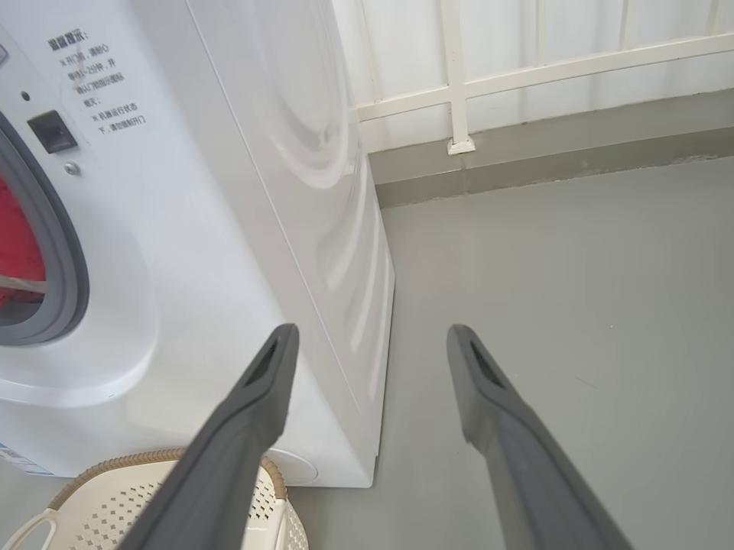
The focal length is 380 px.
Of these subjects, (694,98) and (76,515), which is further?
(694,98)

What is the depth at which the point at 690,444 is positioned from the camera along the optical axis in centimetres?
37.1

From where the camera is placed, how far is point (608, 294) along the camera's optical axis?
53.0 cm

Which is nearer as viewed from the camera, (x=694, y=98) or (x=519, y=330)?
(x=519, y=330)

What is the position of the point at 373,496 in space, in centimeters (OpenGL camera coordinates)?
(0.7, -24.7, -41.7)

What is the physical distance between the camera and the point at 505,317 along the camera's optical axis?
1.804 ft

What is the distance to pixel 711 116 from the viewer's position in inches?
27.74

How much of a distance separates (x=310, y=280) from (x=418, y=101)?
0.647 metres

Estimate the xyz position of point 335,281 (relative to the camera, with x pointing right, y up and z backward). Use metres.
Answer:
(-0.030, -0.006, -0.349)

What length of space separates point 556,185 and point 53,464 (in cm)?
94.5

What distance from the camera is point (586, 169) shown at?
749 millimetres

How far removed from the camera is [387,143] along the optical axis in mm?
911

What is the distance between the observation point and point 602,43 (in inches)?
29.32

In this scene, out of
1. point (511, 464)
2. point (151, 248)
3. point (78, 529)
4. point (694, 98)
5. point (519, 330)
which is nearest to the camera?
point (511, 464)

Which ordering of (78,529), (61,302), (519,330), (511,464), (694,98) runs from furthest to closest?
(694,98), (519,330), (78,529), (61,302), (511,464)

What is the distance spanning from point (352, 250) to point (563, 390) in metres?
0.301

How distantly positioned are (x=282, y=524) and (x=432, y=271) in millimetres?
456

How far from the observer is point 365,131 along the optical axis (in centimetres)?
89.5

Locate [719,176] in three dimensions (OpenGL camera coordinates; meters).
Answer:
(0.621, 0.173, -0.645)

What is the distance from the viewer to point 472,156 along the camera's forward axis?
32.18 inches

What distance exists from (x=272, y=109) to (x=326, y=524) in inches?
16.36

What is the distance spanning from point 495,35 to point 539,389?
690 mm

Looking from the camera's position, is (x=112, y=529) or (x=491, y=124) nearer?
(x=112, y=529)
